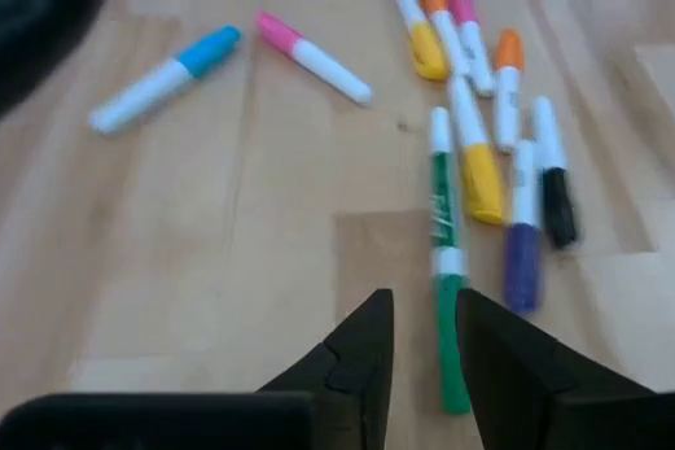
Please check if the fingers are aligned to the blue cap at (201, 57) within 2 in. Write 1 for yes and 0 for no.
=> 0
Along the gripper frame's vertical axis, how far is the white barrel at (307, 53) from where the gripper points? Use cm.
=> The TCP, moving up or down in gripper coordinates to center on the white barrel at (307, 53), needs to go 7.1 cm up.
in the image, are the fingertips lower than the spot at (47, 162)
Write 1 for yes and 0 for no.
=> 1.
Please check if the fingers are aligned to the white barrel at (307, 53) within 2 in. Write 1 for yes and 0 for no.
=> 0
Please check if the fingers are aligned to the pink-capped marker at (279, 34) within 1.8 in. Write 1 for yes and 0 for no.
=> 0
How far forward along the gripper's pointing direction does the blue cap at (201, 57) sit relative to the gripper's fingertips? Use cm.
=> 13.3 cm along the approach axis.
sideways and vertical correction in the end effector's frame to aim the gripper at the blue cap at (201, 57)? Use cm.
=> The in-plane displacement from the gripper axis to the blue cap at (201, 57) amounts to 10.6 cm to the left and 6.9 cm up.
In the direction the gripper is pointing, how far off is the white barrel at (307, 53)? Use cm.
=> Something like 13.8 cm.
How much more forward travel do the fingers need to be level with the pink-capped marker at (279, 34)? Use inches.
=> The pink-capped marker at (279, 34) is 5.9 in ahead.
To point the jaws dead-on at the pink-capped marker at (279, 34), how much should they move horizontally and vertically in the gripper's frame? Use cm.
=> Move 7.0 cm to the left and 8.1 cm up.
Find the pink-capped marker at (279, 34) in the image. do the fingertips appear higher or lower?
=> In the image, the fingertips appear lower than the pink-capped marker at (279, 34).
